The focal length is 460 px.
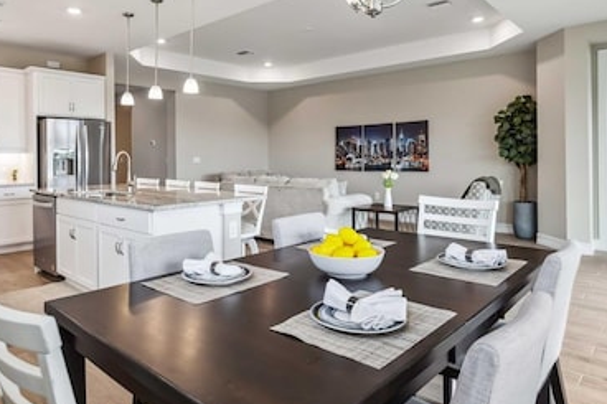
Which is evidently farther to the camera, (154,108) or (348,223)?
(154,108)

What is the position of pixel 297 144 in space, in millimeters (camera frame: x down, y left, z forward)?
(-1254, 147, 9595)

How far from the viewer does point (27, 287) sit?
4.04 meters

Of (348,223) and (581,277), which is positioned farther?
(348,223)

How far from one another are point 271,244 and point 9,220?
3.21 meters

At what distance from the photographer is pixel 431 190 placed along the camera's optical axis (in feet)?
26.0

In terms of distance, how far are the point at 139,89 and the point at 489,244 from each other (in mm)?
7744

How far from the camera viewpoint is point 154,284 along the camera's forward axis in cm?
161

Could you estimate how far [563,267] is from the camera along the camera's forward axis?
1467 millimetres

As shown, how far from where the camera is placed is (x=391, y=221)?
7712mm

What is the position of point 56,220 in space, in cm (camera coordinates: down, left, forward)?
(16, 229, 411)

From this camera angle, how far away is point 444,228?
2896 mm

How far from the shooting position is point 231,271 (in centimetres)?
167

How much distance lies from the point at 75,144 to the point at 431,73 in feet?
18.6

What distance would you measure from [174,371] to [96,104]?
587 centimetres

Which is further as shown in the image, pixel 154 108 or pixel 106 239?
pixel 154 108

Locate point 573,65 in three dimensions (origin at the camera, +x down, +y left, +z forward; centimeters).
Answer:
(-162, -311, 543)

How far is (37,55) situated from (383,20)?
4675 mm

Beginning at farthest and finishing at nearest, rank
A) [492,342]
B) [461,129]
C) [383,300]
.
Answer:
[461,129] > [383,300] > [492,342]

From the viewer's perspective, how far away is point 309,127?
9.39 m

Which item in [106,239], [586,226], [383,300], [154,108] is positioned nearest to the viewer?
[383,300]

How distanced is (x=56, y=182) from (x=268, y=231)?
110 inches

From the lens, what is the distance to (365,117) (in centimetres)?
856
